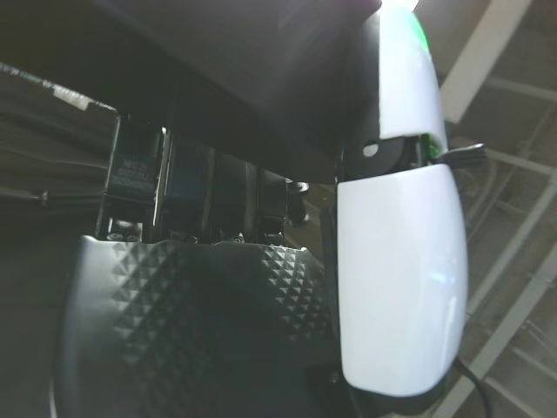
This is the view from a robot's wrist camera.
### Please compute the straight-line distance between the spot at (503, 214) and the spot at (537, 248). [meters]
0.295 m or so.

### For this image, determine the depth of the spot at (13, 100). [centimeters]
That's 57.1 cm.

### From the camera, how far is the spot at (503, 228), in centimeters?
194.6 cm from the camera.

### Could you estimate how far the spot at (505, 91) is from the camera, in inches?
75.9 in, roughly.

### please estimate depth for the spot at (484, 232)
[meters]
Its depth is about 2.013 m.

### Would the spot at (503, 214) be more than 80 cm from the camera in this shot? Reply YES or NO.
YES

